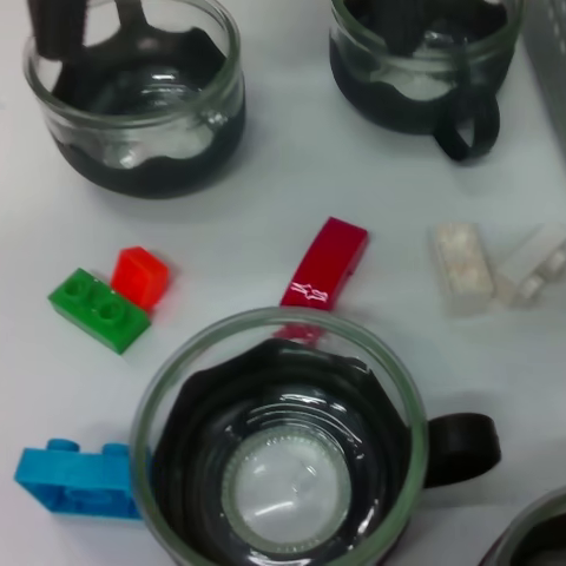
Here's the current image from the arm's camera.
[request] Would you say the red block at (139, 277) is wider than 4 cm? Return JSON.
[reply] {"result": false}
[request] Is the small white block at (459, 254)'s width under 3 cm? Return JSON.
[reply] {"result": true}
[request] Before I go further, how long is the small white block at (459, 254)? [centimetres] Return JSON.
[reply] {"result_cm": 3.5}
